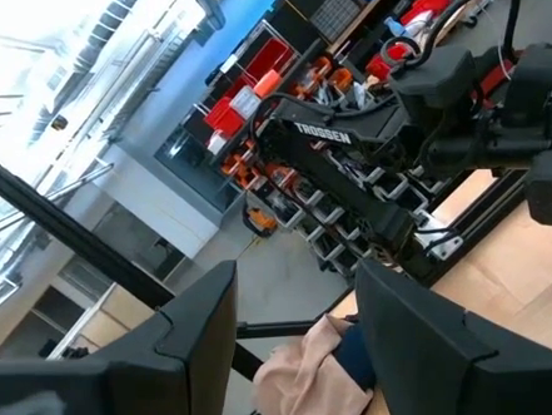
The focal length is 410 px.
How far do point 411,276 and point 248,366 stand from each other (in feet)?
1.135

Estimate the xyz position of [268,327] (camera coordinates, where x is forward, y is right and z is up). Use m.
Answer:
(0.753, -0.015, -0.224)

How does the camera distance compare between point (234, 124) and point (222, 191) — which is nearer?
point (234, 124)

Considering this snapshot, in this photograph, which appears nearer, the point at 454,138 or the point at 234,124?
the point at 454,138

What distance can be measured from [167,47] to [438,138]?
487.5cm

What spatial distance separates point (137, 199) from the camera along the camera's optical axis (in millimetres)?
5378

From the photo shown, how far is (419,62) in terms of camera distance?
408 mm

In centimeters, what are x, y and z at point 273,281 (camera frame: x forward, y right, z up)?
(396.2, -3.0, -72.2)

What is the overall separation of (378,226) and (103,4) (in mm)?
4390

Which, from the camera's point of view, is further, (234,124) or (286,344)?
(234,124)

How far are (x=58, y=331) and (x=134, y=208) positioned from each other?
1.772 meters

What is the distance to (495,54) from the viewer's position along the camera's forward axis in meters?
2.492

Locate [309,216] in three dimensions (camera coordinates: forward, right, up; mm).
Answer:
(2456, 200, -53)

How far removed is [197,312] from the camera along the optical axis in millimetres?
73

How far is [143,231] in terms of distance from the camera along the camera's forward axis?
542.6cm

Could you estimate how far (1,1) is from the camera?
10.541 feet

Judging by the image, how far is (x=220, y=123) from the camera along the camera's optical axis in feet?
8.132

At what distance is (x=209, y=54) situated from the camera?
4877mm

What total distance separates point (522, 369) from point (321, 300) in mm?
2992

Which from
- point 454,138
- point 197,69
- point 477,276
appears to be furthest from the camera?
point 197,69

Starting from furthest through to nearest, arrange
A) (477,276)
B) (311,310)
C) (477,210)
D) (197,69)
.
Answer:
(197,69) > (311,310) > (477,210) > (477,276)

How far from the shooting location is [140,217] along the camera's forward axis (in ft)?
17.726

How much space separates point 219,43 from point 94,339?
11.675 ft
